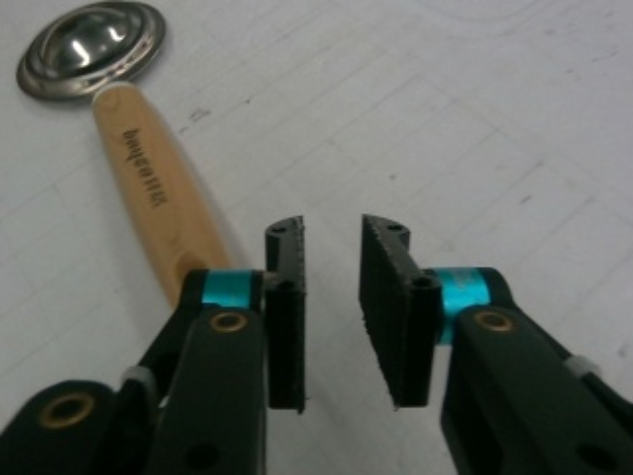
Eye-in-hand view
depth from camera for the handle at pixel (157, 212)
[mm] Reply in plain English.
The camera is separated from the handle at pixel (157, 212) by 129 mm.
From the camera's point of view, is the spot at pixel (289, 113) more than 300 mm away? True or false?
false
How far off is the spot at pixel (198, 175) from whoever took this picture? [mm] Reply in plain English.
The camera is separated from the spot at pixel (198, 175) by 162 mm.
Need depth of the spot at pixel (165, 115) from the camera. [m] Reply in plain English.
The spot at pixel (165, 115) appears at a camera distance of 0.177 m.
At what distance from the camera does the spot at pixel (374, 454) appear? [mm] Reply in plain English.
The spot at pixel (374, 454) is at a depth of 118 mm.
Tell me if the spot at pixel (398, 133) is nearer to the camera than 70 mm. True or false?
false
